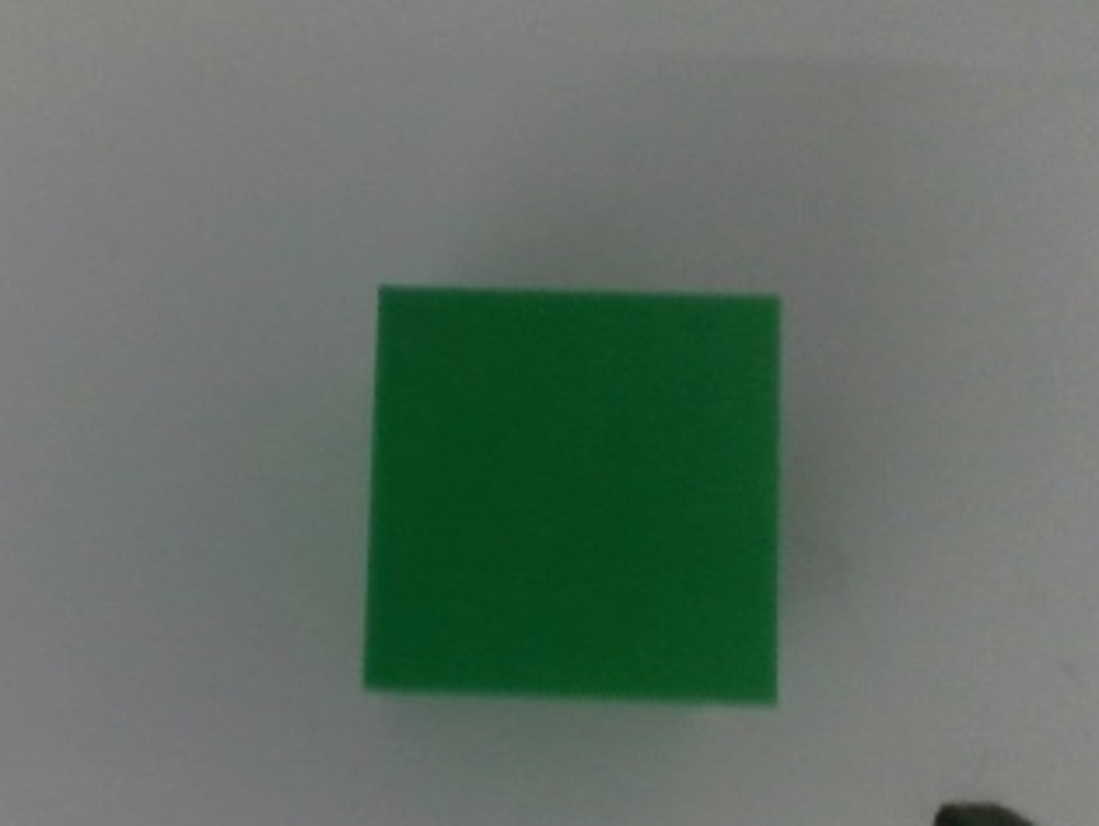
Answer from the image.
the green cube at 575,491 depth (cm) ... 18.7
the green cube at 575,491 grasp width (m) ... 0.049
